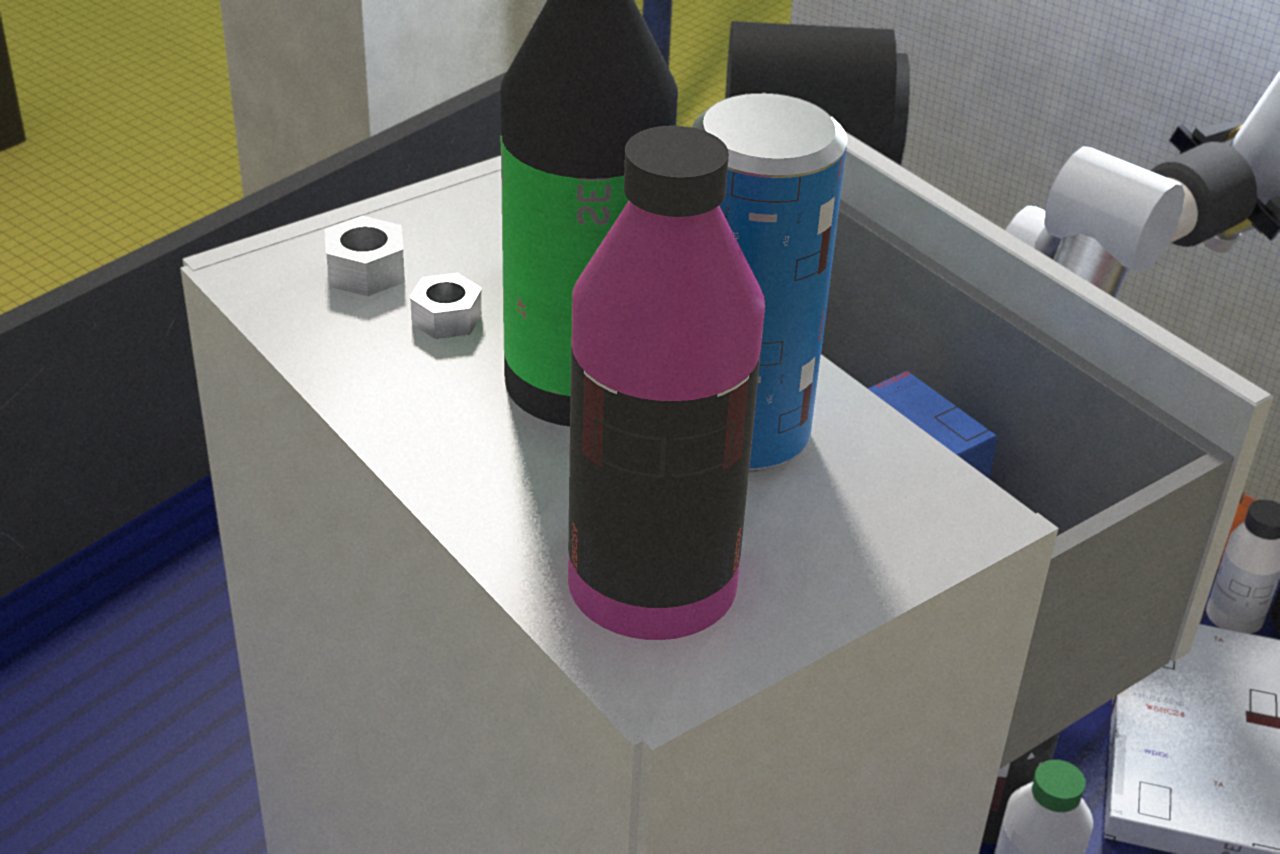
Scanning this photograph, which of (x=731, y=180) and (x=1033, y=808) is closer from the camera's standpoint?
(x=731, y=180)

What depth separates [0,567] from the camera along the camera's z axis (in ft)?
4.255

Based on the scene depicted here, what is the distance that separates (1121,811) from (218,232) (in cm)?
76.7

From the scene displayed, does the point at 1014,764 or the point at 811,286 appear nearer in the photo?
the point at 811,286

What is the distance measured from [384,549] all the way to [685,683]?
0.154m

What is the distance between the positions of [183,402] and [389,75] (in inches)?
31.08

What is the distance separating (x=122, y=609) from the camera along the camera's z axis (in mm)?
1306

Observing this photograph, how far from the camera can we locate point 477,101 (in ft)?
4.892

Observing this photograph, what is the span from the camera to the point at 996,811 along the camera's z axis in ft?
3.732

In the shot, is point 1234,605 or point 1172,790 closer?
point 1172,790

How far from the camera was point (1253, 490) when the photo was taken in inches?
69.09

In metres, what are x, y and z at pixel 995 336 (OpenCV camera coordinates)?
(0.167, -0.043, 0.829)

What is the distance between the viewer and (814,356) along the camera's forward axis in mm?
638

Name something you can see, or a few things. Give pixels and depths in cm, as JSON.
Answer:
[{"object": "bottle", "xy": [1248, 571], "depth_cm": 129.2}]

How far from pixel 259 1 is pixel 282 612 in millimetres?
1442

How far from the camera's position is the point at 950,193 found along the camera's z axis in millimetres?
1831

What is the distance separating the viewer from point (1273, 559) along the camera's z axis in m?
1.284

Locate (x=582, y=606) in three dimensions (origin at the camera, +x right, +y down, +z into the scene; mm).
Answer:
(-20, 61, 598)
